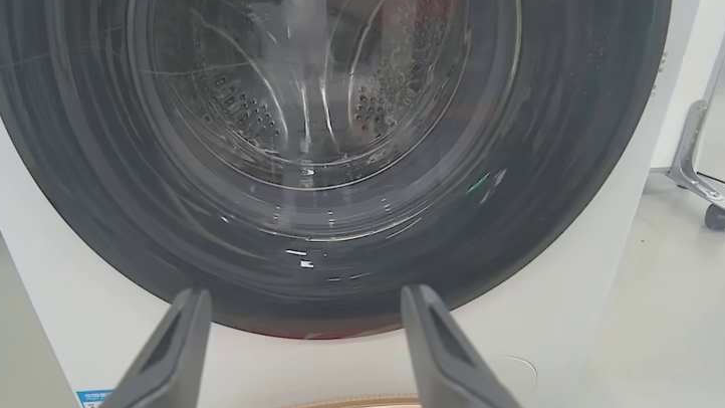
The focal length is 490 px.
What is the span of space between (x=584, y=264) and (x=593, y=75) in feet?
0.656

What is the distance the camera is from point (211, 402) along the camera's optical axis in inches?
19.37

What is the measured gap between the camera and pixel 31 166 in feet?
1.093

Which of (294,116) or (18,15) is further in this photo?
(294,116)

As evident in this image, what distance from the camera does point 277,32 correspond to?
1.284ft

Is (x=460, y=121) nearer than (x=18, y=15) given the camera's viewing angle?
No

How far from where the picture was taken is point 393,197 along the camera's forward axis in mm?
443

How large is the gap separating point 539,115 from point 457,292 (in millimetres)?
153

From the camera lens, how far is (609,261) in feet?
1.626

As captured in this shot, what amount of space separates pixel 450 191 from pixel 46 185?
31.7 centimetres

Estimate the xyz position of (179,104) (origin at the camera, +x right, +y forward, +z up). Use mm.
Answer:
(-148, 387, 80)

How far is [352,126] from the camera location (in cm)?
43.4

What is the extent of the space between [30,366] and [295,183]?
56.2 cm

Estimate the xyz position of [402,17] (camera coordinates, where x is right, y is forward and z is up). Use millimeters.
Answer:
(29, 395, 141)

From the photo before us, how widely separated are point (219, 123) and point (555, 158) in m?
0.268

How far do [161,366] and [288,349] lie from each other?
42.3 cm

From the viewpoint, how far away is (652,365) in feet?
2.371

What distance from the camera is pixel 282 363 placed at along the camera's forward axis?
0.484 metres

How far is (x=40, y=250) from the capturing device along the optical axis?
1.275 ft

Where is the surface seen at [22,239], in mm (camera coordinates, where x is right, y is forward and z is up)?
(-290, 381, -30)

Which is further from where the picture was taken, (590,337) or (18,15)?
(590,337)

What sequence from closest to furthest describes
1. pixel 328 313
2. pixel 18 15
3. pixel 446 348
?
pixel 446 348 → pixel 18 15 → pixel 328 313

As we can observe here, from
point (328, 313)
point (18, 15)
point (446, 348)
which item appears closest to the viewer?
point (446, 348)
